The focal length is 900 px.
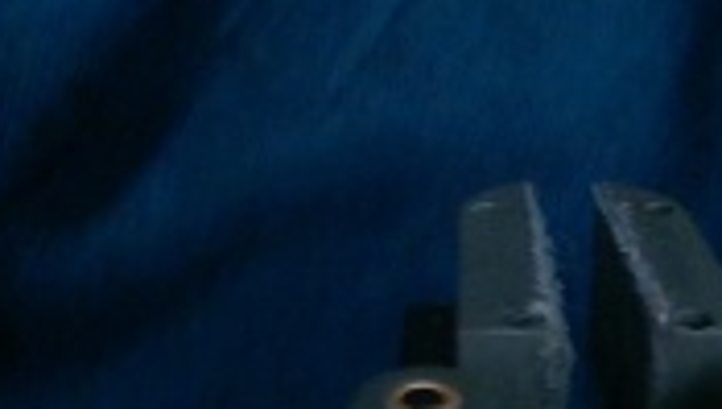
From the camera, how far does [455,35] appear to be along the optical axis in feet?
0.450

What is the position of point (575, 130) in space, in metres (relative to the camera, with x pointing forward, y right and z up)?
(0.137, 0.034, 0.012)

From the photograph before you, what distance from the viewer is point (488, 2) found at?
0.464 ft

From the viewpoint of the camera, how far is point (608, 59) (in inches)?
5.57

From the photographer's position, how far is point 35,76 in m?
0.117

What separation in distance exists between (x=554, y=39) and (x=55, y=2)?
72 millimetres

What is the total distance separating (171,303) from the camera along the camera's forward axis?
0.119 m

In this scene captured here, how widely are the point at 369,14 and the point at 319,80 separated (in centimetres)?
1.4

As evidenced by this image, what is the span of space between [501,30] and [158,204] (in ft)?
0.192

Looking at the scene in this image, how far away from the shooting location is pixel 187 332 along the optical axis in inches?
4.68

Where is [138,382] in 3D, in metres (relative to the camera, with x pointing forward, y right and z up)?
(0.116, -0.027, -0.022)

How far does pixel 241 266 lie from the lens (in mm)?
122

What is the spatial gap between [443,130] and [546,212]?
0.79 inches

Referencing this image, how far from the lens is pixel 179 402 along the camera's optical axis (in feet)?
0.382

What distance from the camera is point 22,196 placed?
0.119 meters

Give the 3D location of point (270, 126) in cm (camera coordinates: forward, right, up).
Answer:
(12.7, -1.2, 1.1)

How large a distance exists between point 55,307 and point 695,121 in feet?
0.327
